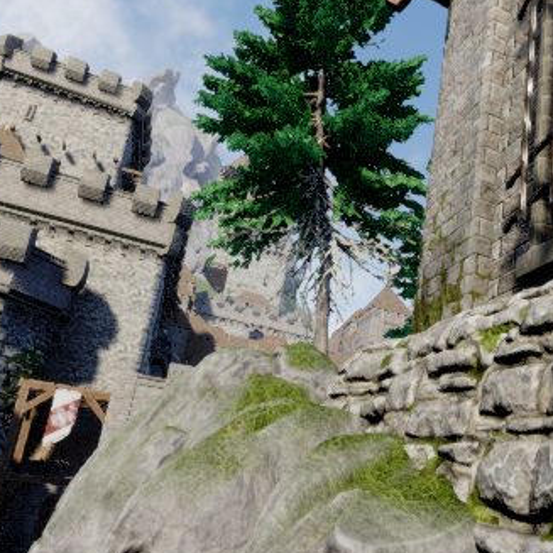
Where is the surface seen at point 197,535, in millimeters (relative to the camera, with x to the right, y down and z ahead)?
(-509, 1709, 3497)

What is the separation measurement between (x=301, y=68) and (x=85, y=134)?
42.2 metres

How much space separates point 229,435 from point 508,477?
2.26m

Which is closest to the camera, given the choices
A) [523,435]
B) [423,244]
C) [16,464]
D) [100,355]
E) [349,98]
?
[523,435]

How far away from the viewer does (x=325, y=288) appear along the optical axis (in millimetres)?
11311

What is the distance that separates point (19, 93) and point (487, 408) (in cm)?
5509

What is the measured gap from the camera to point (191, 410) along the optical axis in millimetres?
8621

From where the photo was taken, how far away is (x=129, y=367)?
34.3 m

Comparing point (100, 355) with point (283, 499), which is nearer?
point (283, 499)

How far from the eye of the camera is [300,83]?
1289 cm

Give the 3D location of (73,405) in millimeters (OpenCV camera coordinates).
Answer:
(-9423, 6404, 27660)

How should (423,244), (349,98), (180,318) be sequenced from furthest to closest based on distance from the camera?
(180,318)
(349,98)
(423,244)

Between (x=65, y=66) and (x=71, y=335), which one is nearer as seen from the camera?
(x=71, y=335)

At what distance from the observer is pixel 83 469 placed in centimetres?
764

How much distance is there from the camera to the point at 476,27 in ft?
19.7

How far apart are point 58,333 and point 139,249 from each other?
6987 millimetres

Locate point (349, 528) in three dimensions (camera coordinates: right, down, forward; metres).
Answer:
(0.38, 1.32, 2.64)

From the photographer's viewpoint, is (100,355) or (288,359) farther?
(100,355)

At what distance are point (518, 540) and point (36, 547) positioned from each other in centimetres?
612

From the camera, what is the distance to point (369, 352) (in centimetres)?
552

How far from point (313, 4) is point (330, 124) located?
7.81ft

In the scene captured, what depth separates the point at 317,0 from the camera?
1198cm

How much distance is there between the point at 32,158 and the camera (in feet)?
119
